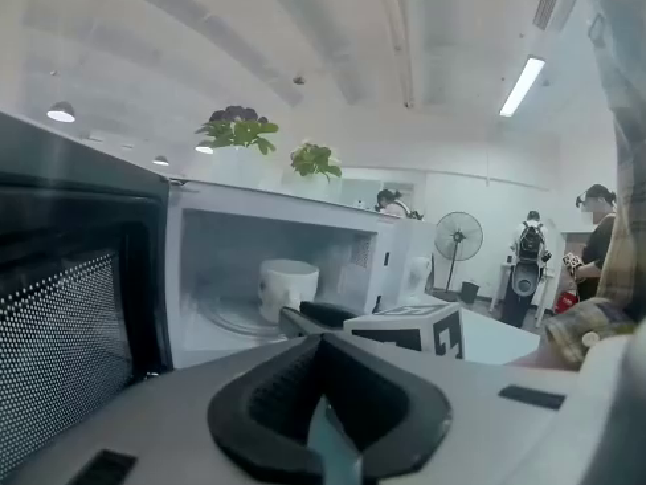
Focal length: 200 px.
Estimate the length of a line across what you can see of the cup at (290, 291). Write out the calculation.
Actual size ≈ 9.6 cm
Endpoints: (258, 291), (317, 291)
Size in the image = 317 − 258 = 59 px
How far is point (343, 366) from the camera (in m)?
0.079
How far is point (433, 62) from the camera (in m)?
2.223
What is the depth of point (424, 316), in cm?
12.2
